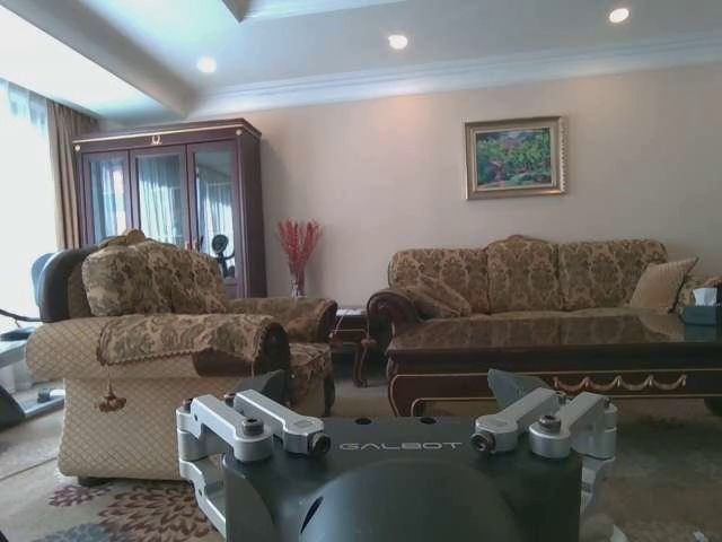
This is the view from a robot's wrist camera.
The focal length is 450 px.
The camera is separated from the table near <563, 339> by 167.4 cm.
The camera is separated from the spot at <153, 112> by 387.1 cm.
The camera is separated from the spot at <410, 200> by 374.0 cm.
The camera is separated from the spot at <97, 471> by 167.8 cm.
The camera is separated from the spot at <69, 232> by 371.3 cm.
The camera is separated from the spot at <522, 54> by 355.0 cm.
